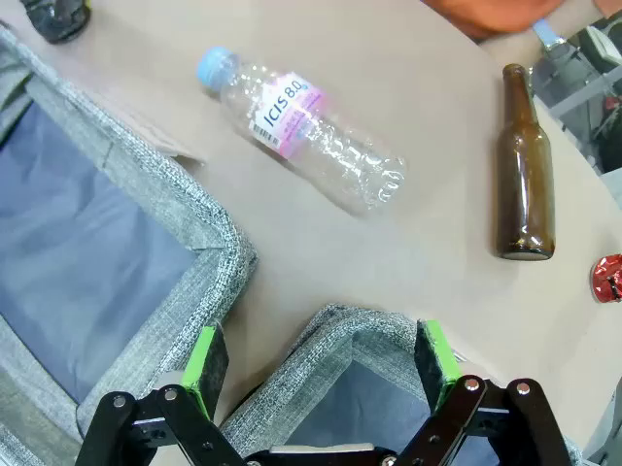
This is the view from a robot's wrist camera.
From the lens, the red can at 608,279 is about 28.1 cm away.
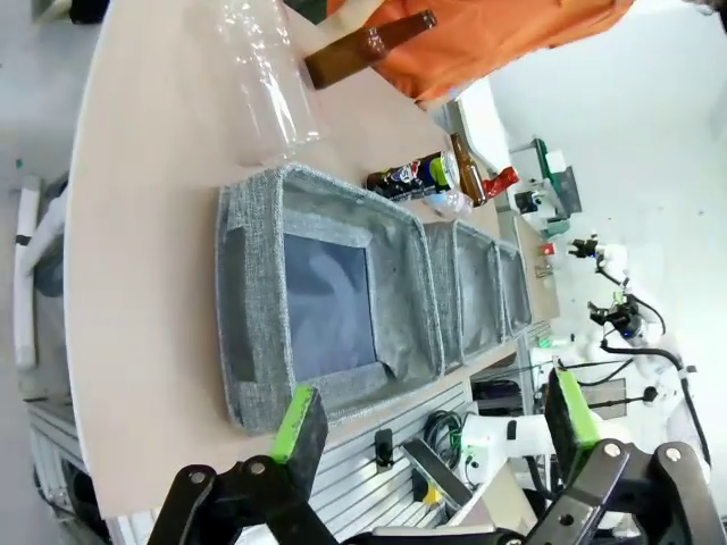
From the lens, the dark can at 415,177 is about 56.3 cm away.
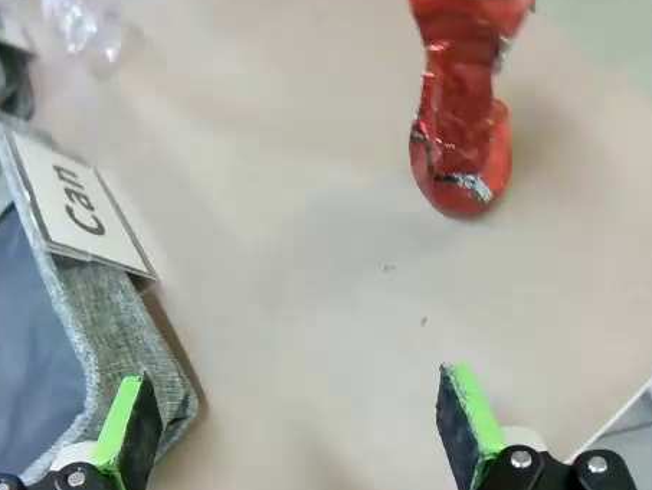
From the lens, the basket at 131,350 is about 24.3 cm away.
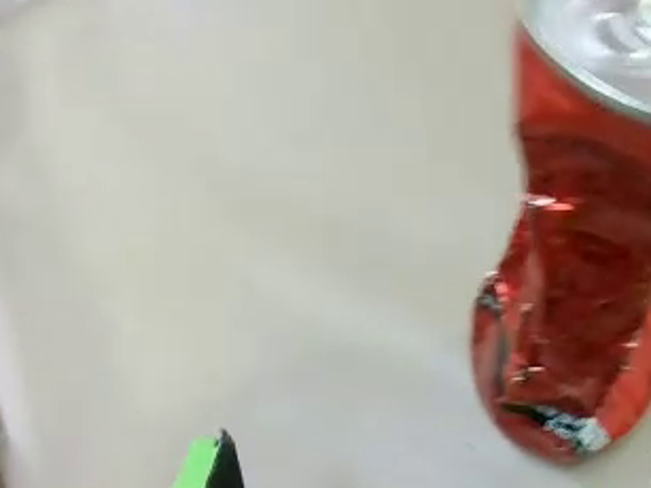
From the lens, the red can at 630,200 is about 10.8 cm away.
